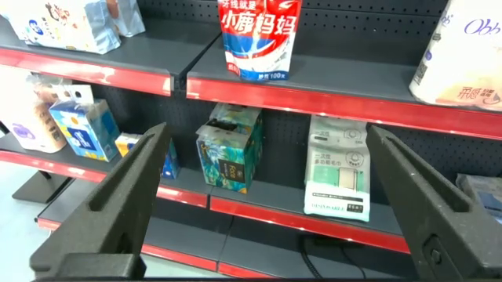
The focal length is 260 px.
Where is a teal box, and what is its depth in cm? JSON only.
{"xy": [84, 120], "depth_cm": 69.4}
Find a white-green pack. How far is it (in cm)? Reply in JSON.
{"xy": [337, 173], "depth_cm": 69.5}
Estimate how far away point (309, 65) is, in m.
0.512
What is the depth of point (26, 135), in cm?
78.6
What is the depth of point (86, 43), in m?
0.518
